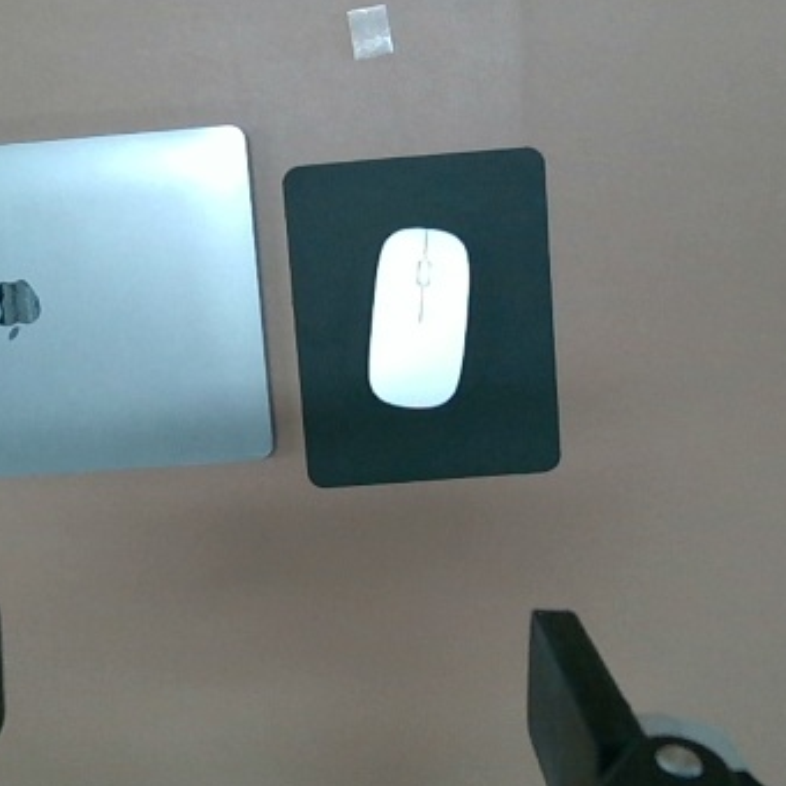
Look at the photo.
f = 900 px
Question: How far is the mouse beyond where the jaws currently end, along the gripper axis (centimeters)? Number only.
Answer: 39.1

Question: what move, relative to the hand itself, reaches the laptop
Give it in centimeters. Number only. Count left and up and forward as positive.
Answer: (18.8, 1.8, 40.1)

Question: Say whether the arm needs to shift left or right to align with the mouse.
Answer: right

